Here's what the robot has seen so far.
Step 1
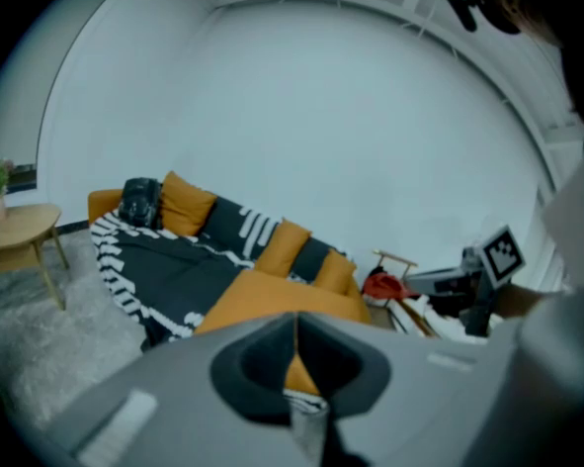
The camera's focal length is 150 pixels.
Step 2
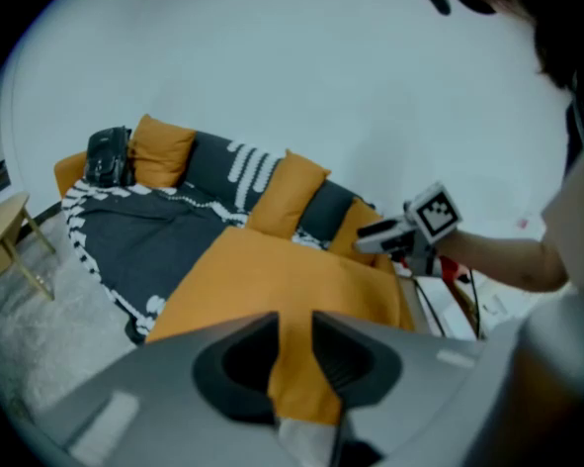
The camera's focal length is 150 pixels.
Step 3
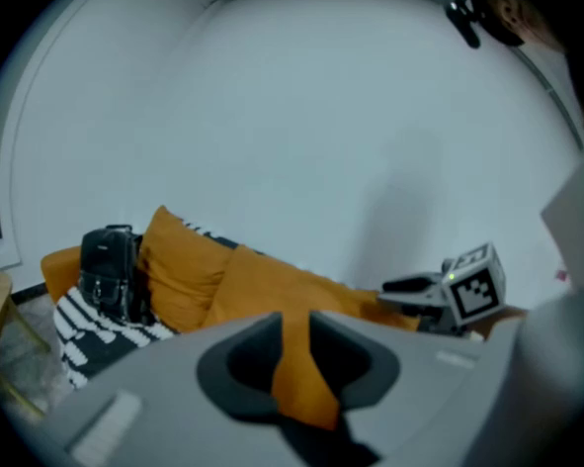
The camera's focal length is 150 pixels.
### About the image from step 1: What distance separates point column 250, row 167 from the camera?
Around 90.5 centimeters.

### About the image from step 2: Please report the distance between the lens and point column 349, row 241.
Around 49.3 centimeters.

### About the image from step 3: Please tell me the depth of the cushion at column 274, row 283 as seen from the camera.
Around 32.9 centimeters.

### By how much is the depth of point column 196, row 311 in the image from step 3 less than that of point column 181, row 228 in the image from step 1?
38.5 centimeters.

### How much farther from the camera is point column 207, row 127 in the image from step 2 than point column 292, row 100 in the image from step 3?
16.2 centimeters.

